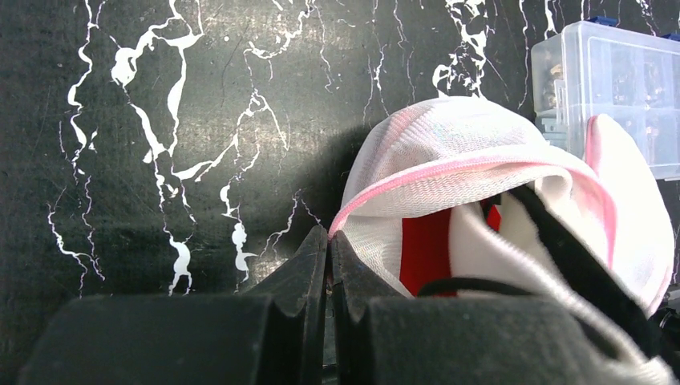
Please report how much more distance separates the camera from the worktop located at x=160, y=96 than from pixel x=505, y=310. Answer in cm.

How much farther the worktop located at x=160, y=96 is than pixel x=505, y=310 from the camera: 15.7 centimeters.

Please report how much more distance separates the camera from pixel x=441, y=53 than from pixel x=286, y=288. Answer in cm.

How much farther pixel x=441, y=53 is than pixel x=286, y=288 from the camera: 18.8 centimeters.

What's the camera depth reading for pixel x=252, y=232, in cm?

The range from the camera to pixel x=252, y=232 is 21.1 centimeters.

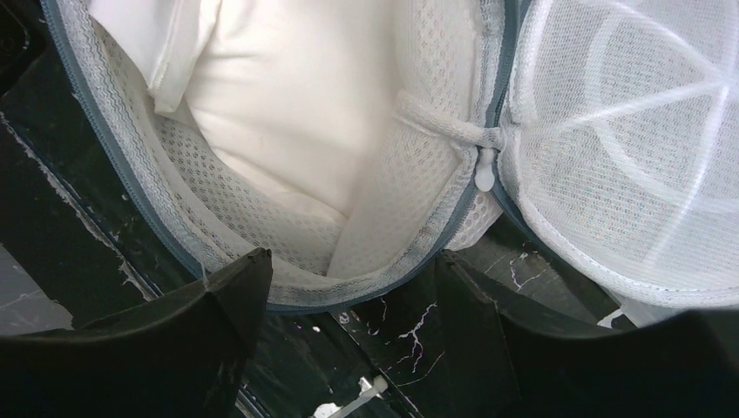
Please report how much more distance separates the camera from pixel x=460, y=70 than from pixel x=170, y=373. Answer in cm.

How much farther pixel x=460, y=70 is than pixel x=170, y=373 from the camera: 5.8 centimeters.

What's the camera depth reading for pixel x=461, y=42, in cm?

The range from the camera to pixel x=461, y=42 is 12.8 centimeters.

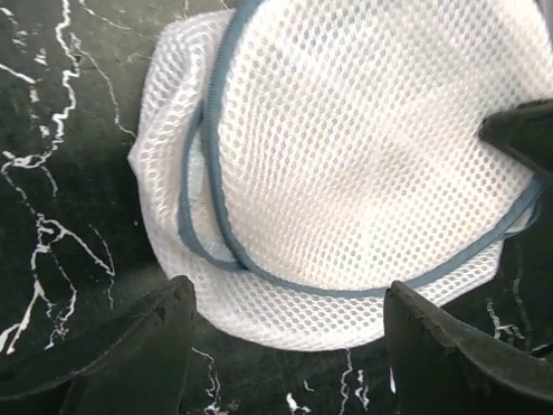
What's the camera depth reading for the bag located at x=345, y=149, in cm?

The range from the camera to the bag located at x=345, y=149 is 20.9 centimeters.

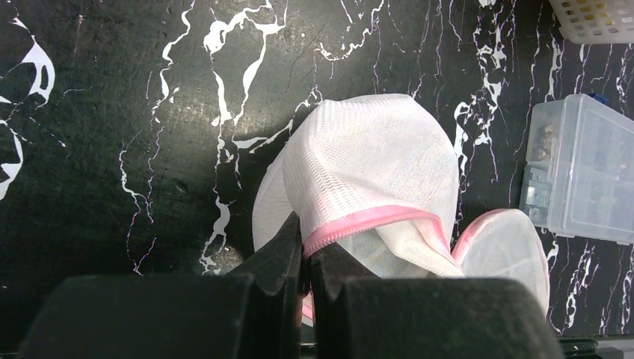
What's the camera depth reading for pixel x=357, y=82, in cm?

The range from the camera to pixel x=357, y=82 is 23.6 centimeters.

